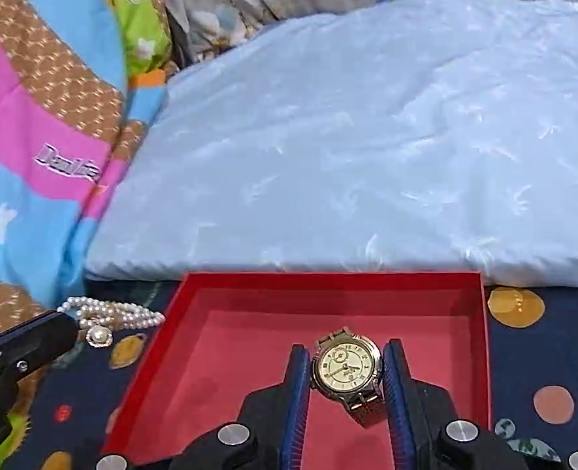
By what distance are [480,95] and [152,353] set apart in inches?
19.83

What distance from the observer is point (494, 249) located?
28.7cm

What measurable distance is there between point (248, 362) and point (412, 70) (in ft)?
1.72

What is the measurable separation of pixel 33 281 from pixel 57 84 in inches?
13.89

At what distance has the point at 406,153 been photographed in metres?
0.42

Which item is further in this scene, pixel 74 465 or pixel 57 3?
pixel 57 3

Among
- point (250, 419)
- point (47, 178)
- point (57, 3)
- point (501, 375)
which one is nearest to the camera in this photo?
point (250, 419)

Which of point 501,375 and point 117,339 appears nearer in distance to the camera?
point 501,375

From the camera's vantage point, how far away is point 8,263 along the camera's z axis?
1.346 feet

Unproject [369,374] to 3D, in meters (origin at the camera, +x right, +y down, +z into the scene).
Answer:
(0.022, 0.039, 0.108)

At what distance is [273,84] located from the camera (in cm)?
67.8

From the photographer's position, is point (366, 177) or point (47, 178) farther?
point (47, 178)

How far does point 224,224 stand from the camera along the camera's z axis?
404mm

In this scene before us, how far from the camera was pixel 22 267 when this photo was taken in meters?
0.40

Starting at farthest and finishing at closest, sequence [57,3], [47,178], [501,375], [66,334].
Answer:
[57,3]
[47,178]
[501,375]
[66,334]

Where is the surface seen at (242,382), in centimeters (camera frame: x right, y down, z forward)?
(-3.9, 11.4, 30.3)

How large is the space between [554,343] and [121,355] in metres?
0.38

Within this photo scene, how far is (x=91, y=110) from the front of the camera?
1.905 feet

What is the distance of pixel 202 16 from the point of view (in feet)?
3.22

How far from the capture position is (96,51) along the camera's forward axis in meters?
0.61

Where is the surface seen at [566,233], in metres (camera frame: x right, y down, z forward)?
(0.227, -0.004, 0.278)

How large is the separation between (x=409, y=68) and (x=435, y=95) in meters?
0.13

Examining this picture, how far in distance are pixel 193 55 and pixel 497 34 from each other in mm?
765
